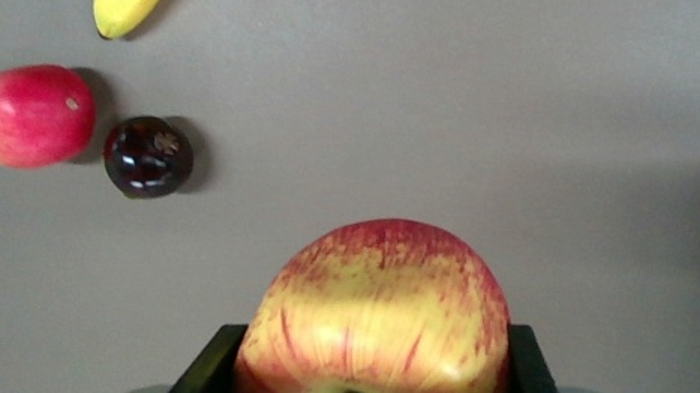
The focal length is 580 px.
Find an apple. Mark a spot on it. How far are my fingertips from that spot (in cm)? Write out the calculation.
Where the fingertips would meet: pixel (374, 368), depth ≈ 16.4 cm
Apple: pixel (370, 368), depth ≈ 12.0 cm
Forward = object depth - fingertip depth = 12.0 - 16.4 = -4.4 cm
Right of the fingertips ≈ 0.2 cm
Down from the fingertips ≈ -1.7 cm
Distance = sqrt(forward^2 + right^2 + down^2) = sqrt((-4.4)^2 + 0.2^2 + (-1.7)^2) = 4.7 cm
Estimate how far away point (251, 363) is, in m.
0.129
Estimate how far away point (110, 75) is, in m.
0.448
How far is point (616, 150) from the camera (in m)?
0.431
